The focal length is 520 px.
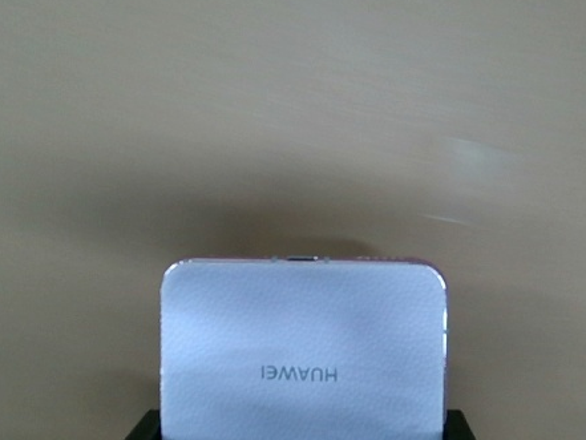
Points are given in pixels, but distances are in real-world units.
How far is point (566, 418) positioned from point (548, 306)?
48 mm

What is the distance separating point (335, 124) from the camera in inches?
7.31

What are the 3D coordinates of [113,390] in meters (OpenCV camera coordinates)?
(-0.070, 0.066, 0.205)

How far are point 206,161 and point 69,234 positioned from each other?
0.191ft

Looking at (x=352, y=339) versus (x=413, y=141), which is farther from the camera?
(x=413, y=141)

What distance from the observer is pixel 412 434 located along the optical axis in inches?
4.85

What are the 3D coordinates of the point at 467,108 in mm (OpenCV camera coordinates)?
(63, -40, 182)

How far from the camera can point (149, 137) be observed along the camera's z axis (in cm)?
19.1

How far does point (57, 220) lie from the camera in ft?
0.65

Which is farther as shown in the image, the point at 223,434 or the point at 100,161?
the point at 100,161

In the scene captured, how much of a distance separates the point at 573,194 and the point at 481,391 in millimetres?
84

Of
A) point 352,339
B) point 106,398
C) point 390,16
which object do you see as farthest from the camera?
point 106,398

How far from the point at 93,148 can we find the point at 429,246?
0.13 meters

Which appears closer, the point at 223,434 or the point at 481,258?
the point at 223,434

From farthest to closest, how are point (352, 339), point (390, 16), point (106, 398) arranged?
point (106, 398)
point (390, 16)
point (352, 339)

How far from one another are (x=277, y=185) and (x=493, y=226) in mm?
82

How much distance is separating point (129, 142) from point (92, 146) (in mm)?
14

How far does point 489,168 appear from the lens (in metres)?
0.18

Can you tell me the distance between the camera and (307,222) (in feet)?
0.63

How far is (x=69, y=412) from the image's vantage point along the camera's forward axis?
207 millimetres

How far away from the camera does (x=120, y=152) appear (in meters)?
0.19

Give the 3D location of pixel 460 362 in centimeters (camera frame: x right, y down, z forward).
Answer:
(6.5, 5.6, 19.5)

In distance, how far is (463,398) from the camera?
197 millimetres
